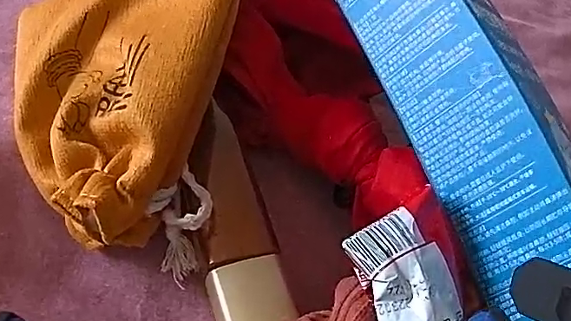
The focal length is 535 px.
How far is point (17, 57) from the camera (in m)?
0.241
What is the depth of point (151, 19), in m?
0.206
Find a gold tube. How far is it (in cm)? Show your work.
Position in the image: (243, 255)
Edge pixels: (204, 246), (271, 226)
Apparent span = √((271 − 204)² + (246 − 226)²) = 70 px
Actual span ≈ 2.6 cm
Depth = focal length × actual span / apparent span = 535 × 2.6 / 70 = 19.9 cm
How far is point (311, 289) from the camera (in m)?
0.214
